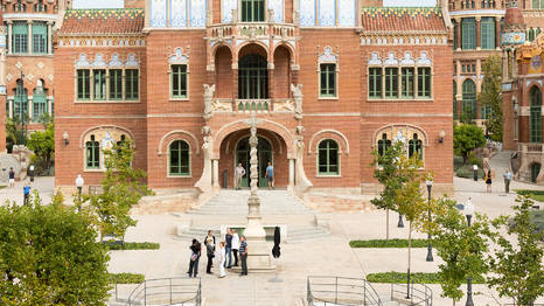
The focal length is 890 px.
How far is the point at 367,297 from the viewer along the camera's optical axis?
27.6 meters

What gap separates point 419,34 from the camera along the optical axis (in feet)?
169

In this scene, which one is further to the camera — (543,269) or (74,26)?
(74,26)

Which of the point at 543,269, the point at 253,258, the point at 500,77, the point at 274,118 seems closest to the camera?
the point at 543,269

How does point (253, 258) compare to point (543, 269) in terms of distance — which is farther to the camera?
point (253, 258)

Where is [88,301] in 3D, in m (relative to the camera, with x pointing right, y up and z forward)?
(-3.79, -3.07, 18.35)

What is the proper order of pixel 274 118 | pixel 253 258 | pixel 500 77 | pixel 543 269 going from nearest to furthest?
pixel 543 269, pixel 253 258, pixel 274 118, pixel 500 77

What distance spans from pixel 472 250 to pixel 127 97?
33.0 meters

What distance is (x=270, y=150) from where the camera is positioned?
1972 inches

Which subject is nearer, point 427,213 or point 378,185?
point 427,213

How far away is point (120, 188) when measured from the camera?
110ft

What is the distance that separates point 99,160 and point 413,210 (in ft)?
77.5

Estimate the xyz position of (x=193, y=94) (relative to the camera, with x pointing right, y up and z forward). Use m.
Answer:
(-4.40, 3.30, 49.56)

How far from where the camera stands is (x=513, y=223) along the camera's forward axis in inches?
1682

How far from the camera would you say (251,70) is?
50.2 meters

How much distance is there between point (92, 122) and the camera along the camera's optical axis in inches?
2024

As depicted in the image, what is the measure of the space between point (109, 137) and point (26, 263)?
112 feet

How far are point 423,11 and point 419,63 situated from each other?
10.7 ft

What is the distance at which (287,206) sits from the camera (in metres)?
44.4

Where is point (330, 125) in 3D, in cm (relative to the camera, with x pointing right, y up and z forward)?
(330, 154, 5000)

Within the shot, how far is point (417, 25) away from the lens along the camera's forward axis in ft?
171

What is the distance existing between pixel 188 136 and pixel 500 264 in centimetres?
3169

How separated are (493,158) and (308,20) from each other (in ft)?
90.0
